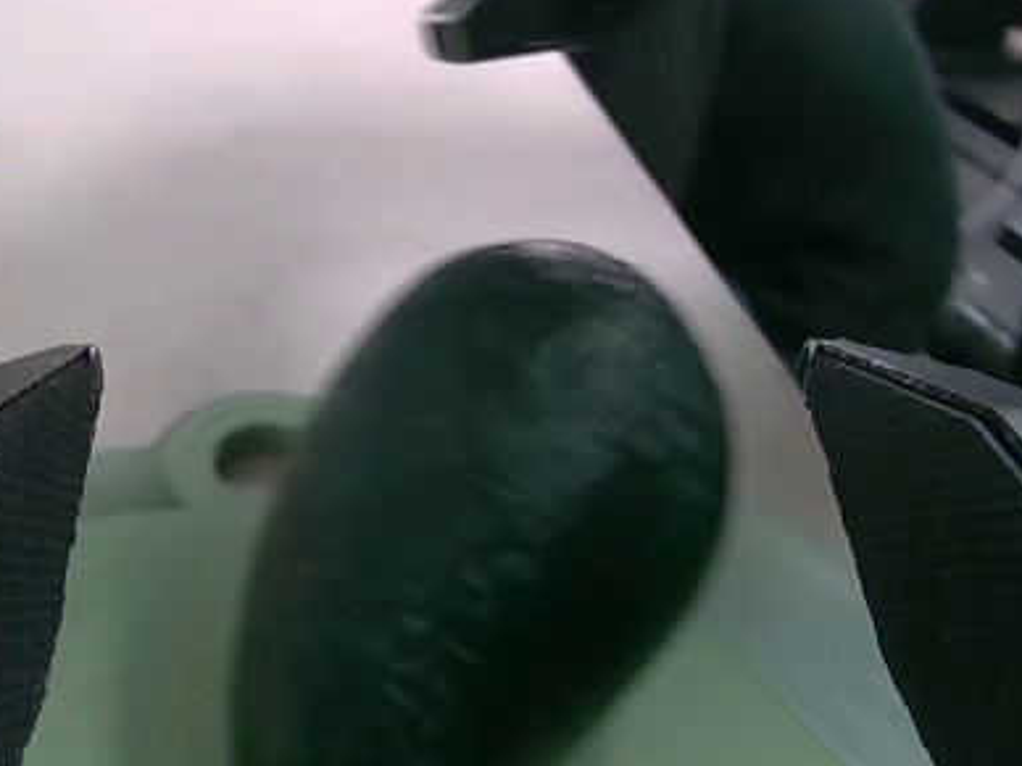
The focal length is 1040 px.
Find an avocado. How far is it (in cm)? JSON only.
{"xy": [499, 514], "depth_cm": 11.0}
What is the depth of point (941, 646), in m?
0.078
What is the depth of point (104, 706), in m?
0.139
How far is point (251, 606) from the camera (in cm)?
12.4
